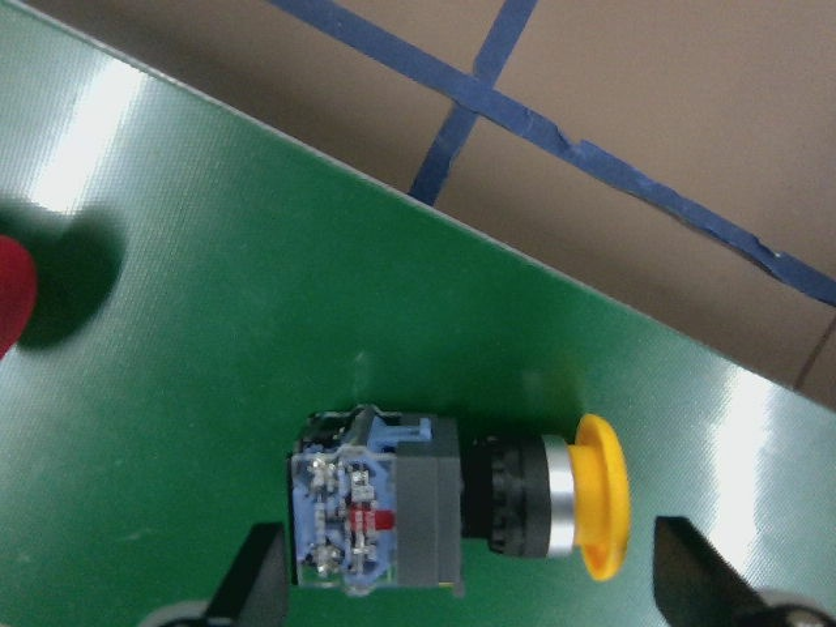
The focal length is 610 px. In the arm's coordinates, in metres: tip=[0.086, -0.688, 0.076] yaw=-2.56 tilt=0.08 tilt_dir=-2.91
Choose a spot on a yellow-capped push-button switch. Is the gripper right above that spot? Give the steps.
Yellow-capped push-button switch: pixel (443, 503)
Going straight down, the gripper lands at: (465, 532)
Gap right in the picture ≈ -0.008 m
Gap up in the picture ≈ 0.020 m
Picture right, in the arm's axes = (cos(yaw), sin(yaw)) = (cos(-2.56), sin(-2.56)) = (-0.836, -0.549)
Picture up, in the arm's axes = (-sin(yaw), cos(yaw)) = (0.549, -0.836)
Move = gap right · picture right + gap up · picture up = -0.008 · (-0.836, -0.549) + 0.020 · (0.549, -0.836) = (0.018, -0.012) m
Goal = tip + move = (0.086, -0.688) + (0.018, -0.012) = (0.104, -0.700) m
Distance to move = √(0.018² + (-0.012)²) = 0.022 m
Lined up (within 0.02 m)? 0.022 ≥ 0.02, so no
